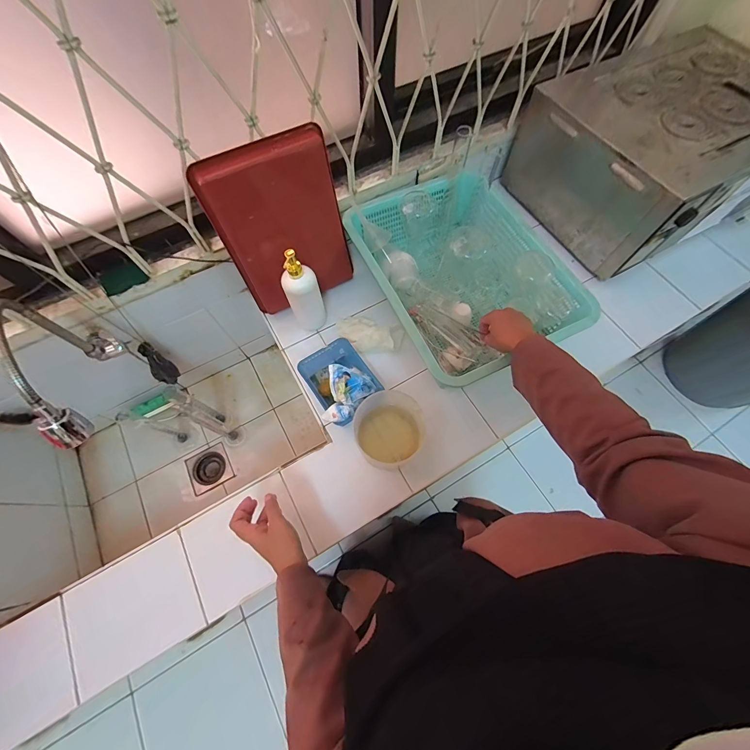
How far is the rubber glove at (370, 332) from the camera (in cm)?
71.9
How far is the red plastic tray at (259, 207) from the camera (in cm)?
64.8
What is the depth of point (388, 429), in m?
0.569
